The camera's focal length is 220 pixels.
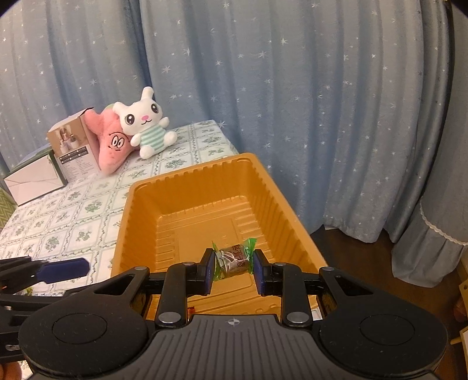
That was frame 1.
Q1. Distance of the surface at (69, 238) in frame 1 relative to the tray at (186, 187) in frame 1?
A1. 10.9 inches

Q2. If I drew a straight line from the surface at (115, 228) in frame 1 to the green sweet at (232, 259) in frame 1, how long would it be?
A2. 12.3 inches

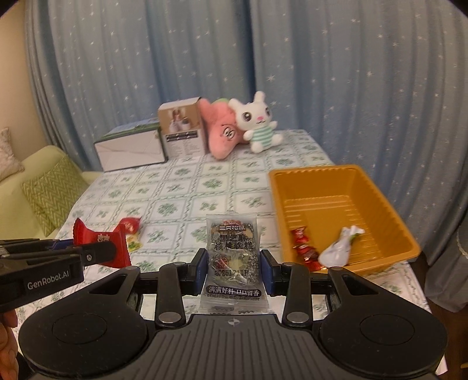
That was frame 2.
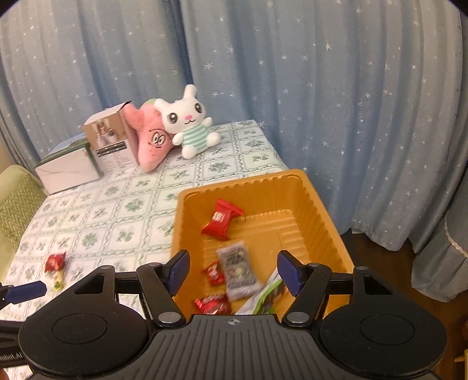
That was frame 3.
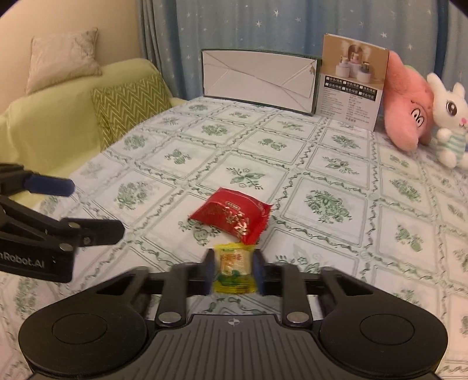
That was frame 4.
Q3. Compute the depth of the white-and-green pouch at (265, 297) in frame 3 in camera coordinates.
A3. 9.5 inches

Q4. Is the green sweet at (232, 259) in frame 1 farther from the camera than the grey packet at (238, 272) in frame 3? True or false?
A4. false

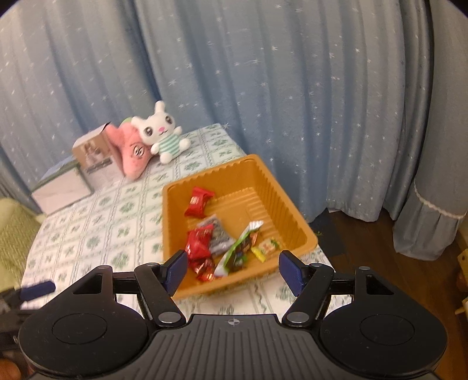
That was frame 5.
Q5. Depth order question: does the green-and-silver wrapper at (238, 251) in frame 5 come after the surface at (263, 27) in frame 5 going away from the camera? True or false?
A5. false

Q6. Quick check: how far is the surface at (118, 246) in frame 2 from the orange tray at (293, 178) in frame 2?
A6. 14.6 inches

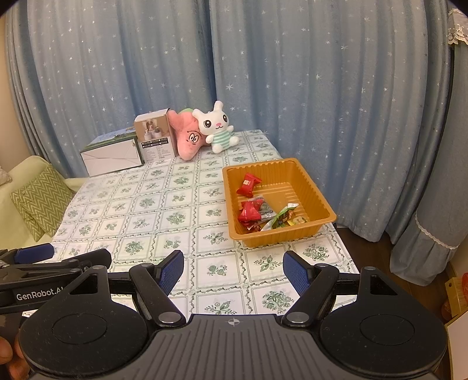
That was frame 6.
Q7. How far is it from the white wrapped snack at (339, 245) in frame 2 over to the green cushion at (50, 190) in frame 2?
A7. 56.4 inches

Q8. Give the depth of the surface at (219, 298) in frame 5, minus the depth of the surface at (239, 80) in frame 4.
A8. -4.8 inches

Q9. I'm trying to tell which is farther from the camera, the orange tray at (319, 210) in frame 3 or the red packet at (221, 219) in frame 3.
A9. the red packet

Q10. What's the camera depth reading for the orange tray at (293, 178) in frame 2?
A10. 17.9 inches

